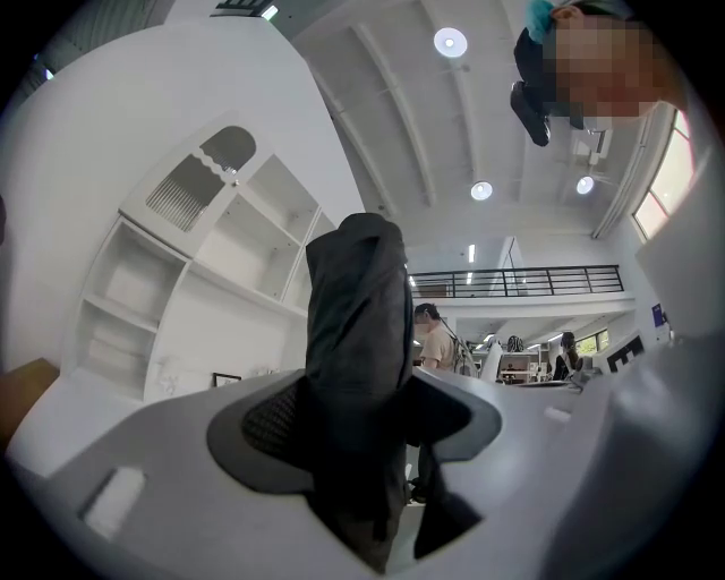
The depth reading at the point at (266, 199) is 35.1 inches.
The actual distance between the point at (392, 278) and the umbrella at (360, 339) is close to 1.6 inches.
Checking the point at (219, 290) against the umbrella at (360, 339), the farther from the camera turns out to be the point at (219, 290).
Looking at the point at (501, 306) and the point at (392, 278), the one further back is the point at (501, 306).
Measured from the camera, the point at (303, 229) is 36.0 inches away.
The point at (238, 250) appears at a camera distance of 30.0 inches.
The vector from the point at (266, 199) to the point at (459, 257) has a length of 256.8 inches.
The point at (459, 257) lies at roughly 226.8 inches from the camera.
